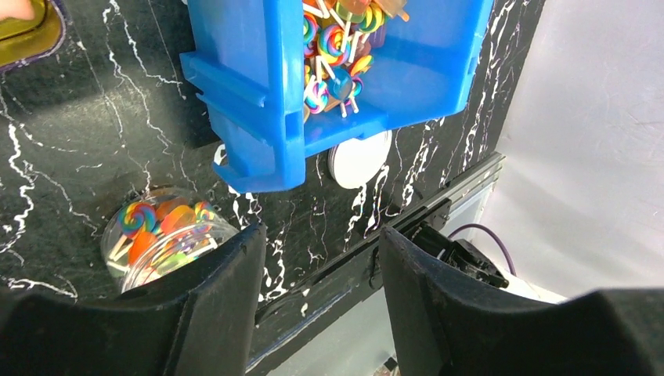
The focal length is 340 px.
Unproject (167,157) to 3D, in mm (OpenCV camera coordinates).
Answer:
(-108, -23, 230)

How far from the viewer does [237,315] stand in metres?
0.102

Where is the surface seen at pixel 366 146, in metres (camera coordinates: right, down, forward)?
(0.043, -0.048, 0.363)

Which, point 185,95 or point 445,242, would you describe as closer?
point 185,95

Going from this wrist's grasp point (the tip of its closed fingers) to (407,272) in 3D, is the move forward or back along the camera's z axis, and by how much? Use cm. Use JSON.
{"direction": "back", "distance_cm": 5.3}

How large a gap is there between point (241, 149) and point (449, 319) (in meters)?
0.159

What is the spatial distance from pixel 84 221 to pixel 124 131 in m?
0.064

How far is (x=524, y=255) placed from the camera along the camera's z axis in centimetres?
75.3

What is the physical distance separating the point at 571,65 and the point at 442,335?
2.091ft

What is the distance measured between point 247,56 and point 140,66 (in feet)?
0.281

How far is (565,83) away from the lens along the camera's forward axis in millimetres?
551

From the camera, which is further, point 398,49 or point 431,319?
point 398,49

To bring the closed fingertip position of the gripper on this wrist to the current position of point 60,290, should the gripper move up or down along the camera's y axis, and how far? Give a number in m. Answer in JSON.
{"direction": "down", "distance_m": 0.048}

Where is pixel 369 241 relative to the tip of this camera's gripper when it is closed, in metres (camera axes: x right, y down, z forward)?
(0.066, 0.055, 0.340)

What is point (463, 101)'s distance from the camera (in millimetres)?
230

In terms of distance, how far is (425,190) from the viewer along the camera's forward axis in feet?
1.745

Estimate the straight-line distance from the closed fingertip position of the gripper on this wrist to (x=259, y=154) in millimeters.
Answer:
53

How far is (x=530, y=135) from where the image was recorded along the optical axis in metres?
0.632

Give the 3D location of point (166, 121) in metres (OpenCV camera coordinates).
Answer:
(-0.103, -0.045, 0.217)

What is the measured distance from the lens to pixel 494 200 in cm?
75.6

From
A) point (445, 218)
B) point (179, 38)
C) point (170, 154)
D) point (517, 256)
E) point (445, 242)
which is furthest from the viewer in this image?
point (517, 256)

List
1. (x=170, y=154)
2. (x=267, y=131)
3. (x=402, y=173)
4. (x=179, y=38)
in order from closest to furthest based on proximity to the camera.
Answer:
(x=267, y=131)
(x=179, y=38)
(x=170, y=154)
(x=402, y=173)

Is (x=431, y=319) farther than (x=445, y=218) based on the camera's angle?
No

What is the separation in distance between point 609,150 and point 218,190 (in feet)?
2.017

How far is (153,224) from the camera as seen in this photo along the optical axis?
0.214 metres

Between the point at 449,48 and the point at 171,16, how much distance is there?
0.170 metres

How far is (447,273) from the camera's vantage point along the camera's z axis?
90 millimetres
